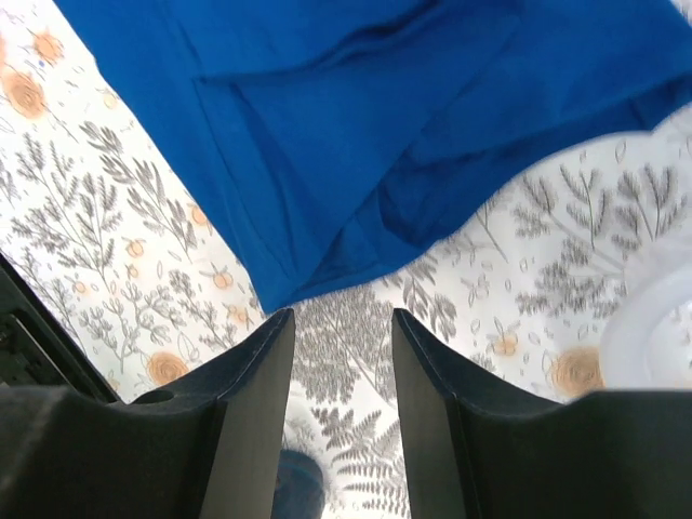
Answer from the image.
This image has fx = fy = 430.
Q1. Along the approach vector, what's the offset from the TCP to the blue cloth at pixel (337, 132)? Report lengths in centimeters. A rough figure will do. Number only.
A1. 12

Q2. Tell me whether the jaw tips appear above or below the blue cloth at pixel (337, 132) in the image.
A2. below

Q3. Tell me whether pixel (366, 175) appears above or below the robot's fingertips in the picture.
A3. above

